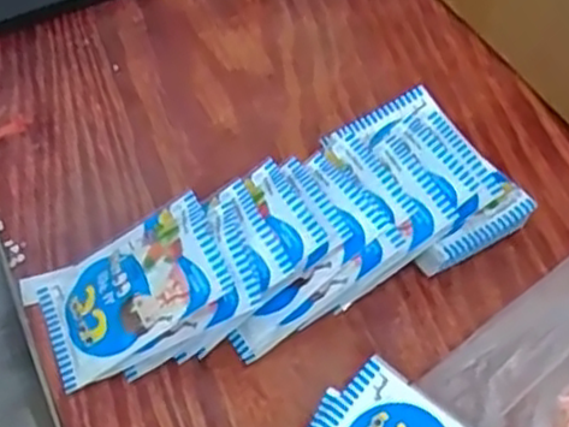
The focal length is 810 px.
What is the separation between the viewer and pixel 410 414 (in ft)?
1.287

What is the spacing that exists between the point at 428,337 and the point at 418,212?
7.0cm

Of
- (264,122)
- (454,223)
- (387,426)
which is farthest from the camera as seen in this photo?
(264,122)

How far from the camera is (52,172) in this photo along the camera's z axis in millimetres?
497

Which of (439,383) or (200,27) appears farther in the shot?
(200,27)

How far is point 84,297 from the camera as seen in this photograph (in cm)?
42.5

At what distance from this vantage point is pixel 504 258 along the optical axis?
0.473 m

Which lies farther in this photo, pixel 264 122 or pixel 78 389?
pixel 264 122

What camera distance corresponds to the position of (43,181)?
49.3 centimetres

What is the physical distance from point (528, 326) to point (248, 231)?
0.148m

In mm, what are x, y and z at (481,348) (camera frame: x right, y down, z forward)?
(99, 68, 412)

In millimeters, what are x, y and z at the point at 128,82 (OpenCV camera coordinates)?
(-106, -89, 544)

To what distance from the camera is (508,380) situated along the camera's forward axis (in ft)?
1.329

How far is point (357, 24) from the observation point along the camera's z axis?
1.880ft

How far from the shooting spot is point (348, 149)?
46.3 cm

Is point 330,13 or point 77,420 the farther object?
point 330,13

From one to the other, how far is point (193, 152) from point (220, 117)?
0.032m

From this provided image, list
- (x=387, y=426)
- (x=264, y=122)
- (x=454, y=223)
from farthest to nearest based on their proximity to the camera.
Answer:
(x=264, y=122) → (x=454, y=223) → (x=387, y=426)

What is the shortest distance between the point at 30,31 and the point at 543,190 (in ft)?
1.168

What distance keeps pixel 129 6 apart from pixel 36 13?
0.065m

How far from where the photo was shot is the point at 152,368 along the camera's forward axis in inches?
16.29

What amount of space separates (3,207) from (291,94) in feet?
0.650

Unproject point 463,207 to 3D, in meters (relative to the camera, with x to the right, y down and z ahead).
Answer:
(0.095, -0.003, 0.436)
